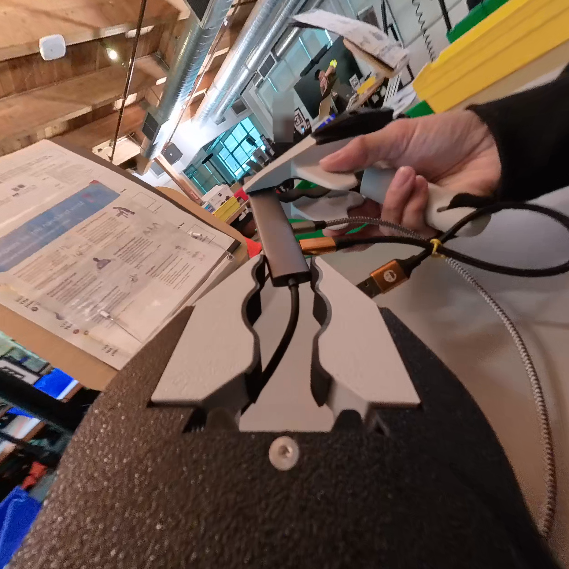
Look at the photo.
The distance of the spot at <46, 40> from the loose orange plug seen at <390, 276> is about 405.9 centimeters.
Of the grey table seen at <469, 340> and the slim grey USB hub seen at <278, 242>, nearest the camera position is the slim grey USB hub.
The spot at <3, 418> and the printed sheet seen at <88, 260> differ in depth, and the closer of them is the printed sheet seen at <88, 260>.
